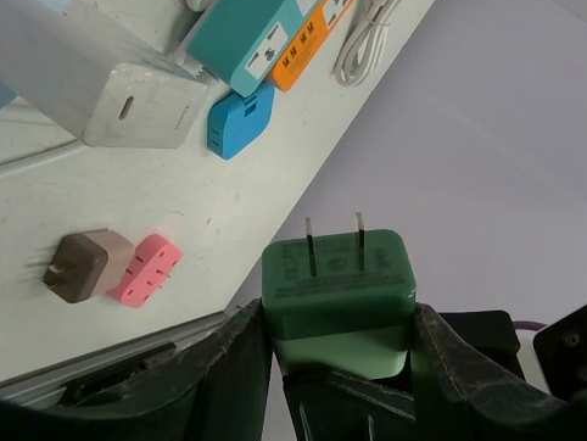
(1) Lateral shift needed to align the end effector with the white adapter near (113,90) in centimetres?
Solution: left: 6.7cm
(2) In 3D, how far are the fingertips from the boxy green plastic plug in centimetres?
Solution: 2.5cm
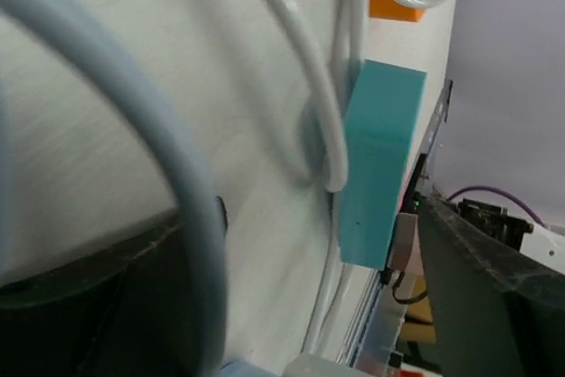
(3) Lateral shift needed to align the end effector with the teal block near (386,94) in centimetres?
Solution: right: 2.9cm
